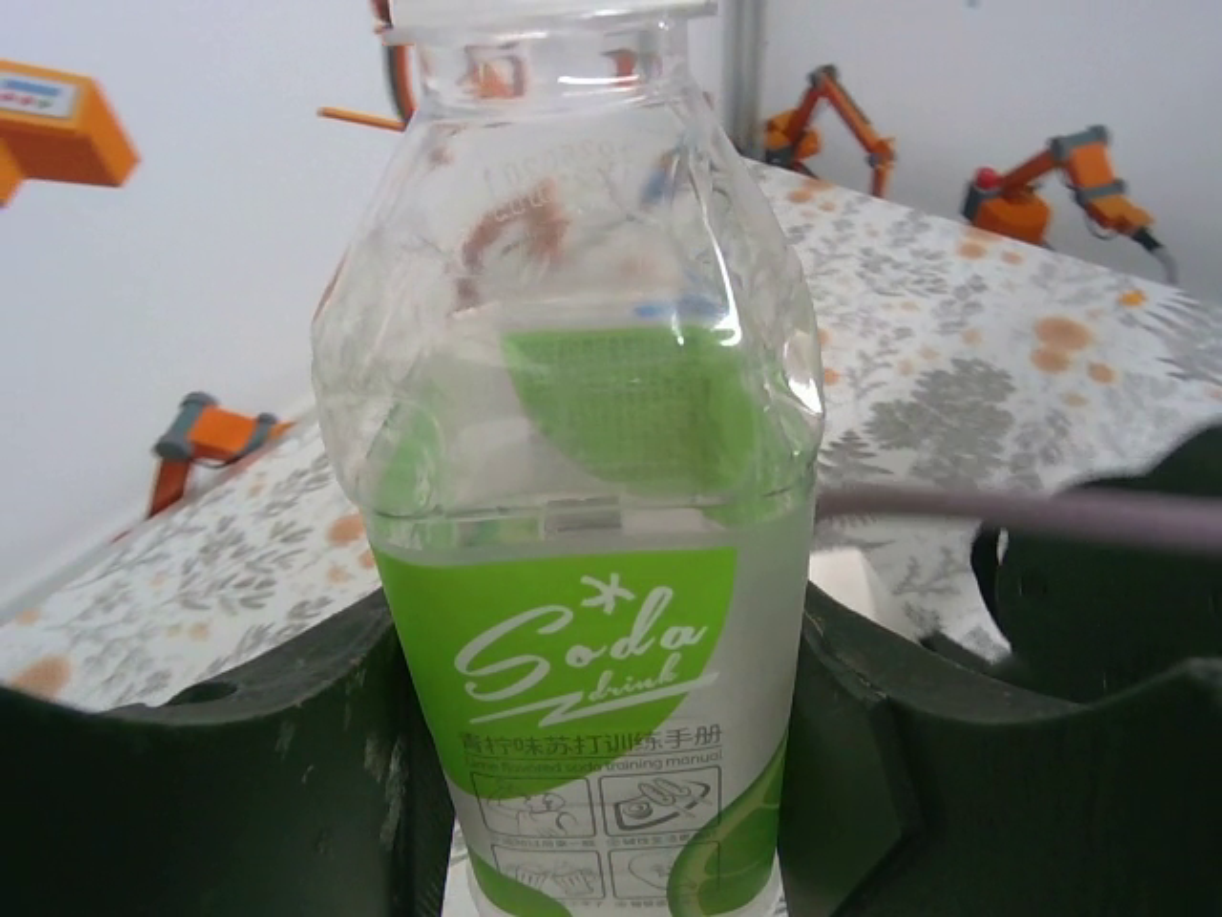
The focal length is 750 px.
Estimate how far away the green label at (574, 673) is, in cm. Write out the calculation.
Physical span ≈ 3.6 cm
Opposite edges: (412, 675), (714, 672)
Span in pixels = √((714 - 412)² + (675 - 672)²) = 302 px
Distance from the camera = focal length × physical span / span in pixels = 750 × 3.6 / 302 = 8.9 cm
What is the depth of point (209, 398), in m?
0.627
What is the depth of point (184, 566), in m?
0.565
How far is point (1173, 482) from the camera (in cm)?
16.4
